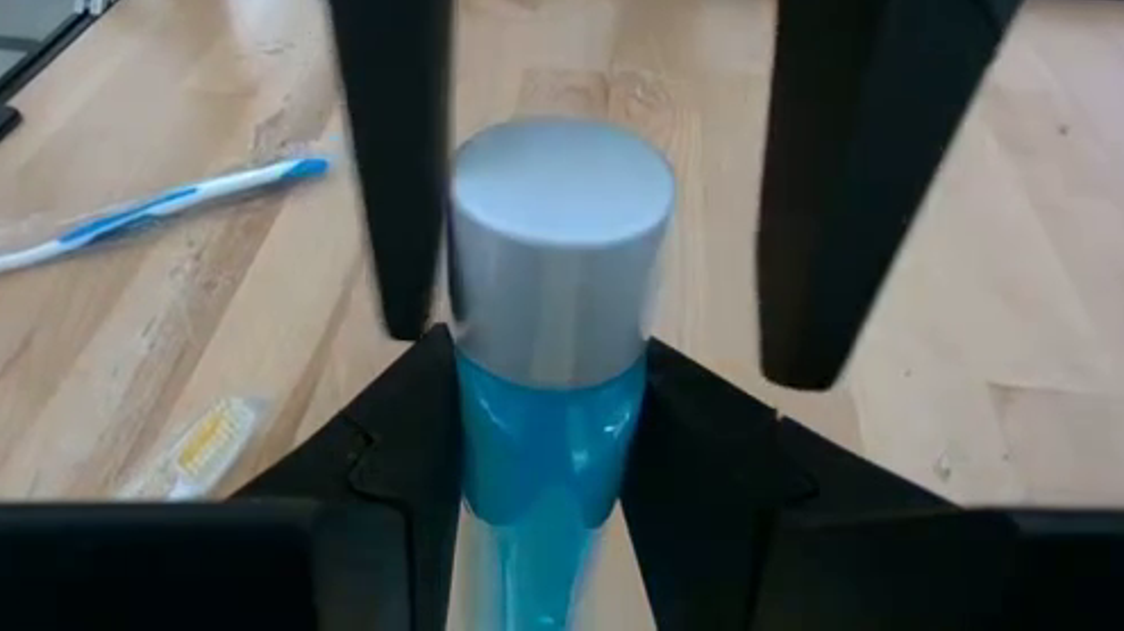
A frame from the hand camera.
### How long is the silver cap @ column 559, row 180 physically?
Roughly 0.029 m at its longest.

### The silver cap @ column 559, row 180: how wide?
It's about 0.021 m across.

### Please report the distance between the lens and the silver cap @ column 559, row 180.
The silver cap @ column 559, row 180 sits about 0.074 m away.

